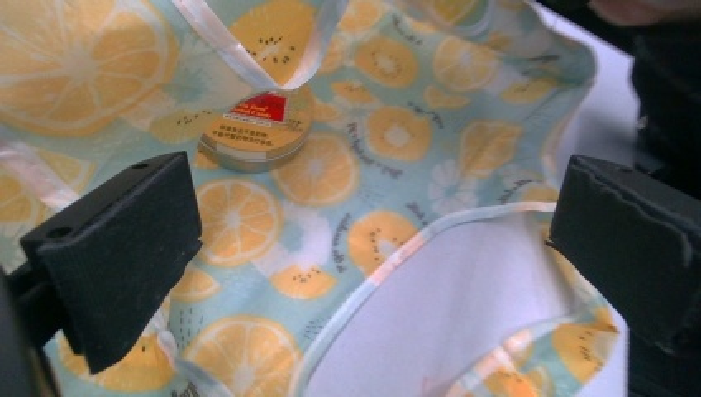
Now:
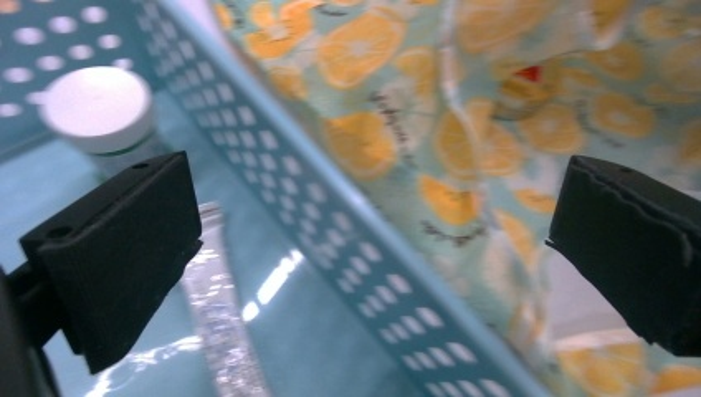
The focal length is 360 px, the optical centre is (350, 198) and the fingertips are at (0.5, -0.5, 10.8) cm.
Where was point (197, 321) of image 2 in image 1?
out of view
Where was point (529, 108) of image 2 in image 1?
[281, 154]
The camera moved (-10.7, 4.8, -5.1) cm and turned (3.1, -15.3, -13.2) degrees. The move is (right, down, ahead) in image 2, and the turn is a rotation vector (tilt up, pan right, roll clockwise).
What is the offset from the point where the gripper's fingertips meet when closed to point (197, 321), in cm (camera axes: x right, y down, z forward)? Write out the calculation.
In image 1: out of view, so can't triangulate
Estimated depth: about 15.5 cm
Right of the camera = (x - centre x) * depth / focal length = (197 - 350) * 15.5 / 360 = -6.6 cm
Down from the camera = (y - centre y) * depth / focal length = (321 - 198) * 15.5 / 360 = 5.3 cm
Offset = (right, down, depth) - fingertips = (-6.6, 5.3, 15.5) - (0.5, -0.5, 10.8) = (-7.1, 5.8, 4.7) cm
Between the fingers? no
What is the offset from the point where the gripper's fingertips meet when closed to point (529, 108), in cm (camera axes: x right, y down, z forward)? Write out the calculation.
In image 1: (281, 154)
Lens distortion: small
With the camera's turn undone = (281, 154) rotated by (-3.1, 15.3, 13.2) degrees = (387, 171)
Shift in x = 387 - 529 = -142 px
Pixels from centre = 387 - 350 = 37 px
Depth = (focal length * move right - pixels from centre * move ahead) / shift = (360 * (-10.7) - 37 * (-5.1)) / (-142) = (-3852 - (-188.7)) / (-142) = -3663.3 / (-142) = 25.8 cm
Right of the camera = (x - centre x) * depth / focal length = (529 - 350) * 25.8 / 360 = 12.8 cm
Down from the camera = (y - centre y) * depth / focal length = (108 - 198) * 25.8 / 360 = -6.5 cm
Offset = (right, down, depth) - fingertips = (12.8, -6.5, 25.8) - (0.5, -0.5, 10.8) = (12.3, -6.0, 15.0) cm
Between the fingers? no
